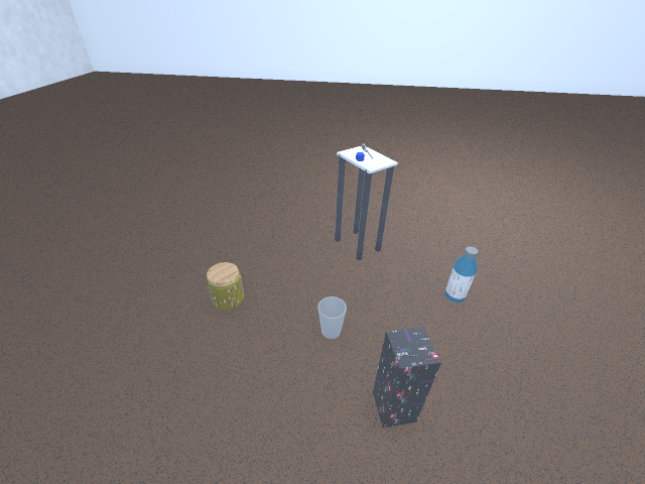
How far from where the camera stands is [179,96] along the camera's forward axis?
2.50 m

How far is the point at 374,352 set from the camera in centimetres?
77.3

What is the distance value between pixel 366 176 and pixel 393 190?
1.871ft

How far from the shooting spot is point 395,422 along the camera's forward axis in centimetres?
63.6

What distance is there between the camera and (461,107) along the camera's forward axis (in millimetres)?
2392

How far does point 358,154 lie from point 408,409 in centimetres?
60.8

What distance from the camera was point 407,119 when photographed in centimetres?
215.1

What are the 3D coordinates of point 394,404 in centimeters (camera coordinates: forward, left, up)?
(58.7, -12.9, -29.0)

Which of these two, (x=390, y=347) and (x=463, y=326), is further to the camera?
(x=463, y=326)

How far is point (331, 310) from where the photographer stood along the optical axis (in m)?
0.81

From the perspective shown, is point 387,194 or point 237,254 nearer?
point 387,194

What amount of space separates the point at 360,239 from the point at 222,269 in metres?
0.40

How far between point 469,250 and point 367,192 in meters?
0.30

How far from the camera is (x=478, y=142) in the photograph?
1.84m

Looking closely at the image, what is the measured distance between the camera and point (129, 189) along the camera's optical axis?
1365 millimetres

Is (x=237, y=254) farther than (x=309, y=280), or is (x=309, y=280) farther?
(x=237, y=254)

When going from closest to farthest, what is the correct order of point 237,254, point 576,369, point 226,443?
point 226,443, point 576,369, point 237,254

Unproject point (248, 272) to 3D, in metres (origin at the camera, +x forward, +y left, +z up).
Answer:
(0.980, 0.221, -0.092)

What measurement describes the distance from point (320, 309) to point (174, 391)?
356mm

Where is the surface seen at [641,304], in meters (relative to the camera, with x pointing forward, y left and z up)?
(0.907, -0.880, -0.171)

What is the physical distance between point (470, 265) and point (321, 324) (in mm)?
399

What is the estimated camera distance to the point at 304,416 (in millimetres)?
654

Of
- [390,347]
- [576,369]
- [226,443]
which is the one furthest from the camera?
[576,369]
